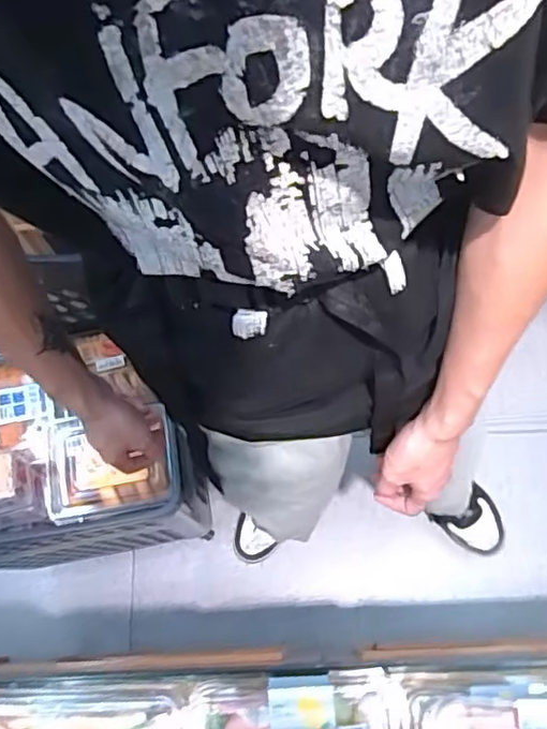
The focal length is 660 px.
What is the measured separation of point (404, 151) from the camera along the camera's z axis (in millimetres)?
262

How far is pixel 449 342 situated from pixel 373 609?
0.840 metres

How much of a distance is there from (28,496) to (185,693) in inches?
16.61

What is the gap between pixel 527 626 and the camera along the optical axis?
1.121m

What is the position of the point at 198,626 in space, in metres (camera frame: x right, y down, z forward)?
(-0.137, 0.482, 1.172)

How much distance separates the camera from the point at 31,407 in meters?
1.024

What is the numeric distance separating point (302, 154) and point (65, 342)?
12.07 inches

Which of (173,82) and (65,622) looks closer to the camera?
(173,82)

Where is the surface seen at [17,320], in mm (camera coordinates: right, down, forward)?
(-176, -29, 472)

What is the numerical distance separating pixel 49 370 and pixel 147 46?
33.3cm

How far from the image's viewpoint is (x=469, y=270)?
40.2cm

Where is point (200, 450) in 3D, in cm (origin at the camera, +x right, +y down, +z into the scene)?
(-7.0, 8.3, 62.8)

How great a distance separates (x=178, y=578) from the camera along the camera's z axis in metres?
1.222

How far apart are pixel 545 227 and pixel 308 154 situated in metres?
0.148

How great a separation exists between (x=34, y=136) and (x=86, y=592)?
1.098 m

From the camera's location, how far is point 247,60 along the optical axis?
0.228 meters

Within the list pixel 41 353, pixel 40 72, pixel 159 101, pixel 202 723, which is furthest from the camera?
pixel 202 723

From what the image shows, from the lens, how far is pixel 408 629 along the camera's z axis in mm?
1127

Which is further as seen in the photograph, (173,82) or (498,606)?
(498,606)

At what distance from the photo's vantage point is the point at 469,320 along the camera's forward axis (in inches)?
16.32

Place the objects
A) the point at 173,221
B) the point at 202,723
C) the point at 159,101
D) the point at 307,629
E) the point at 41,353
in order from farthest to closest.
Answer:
the point at 307,629 > the point at 202,723 > the point at 41,353 > the point at 173,221 > the point at 159,101

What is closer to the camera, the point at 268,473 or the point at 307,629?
the point at 268,473

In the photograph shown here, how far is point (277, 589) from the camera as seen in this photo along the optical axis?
1203 mm
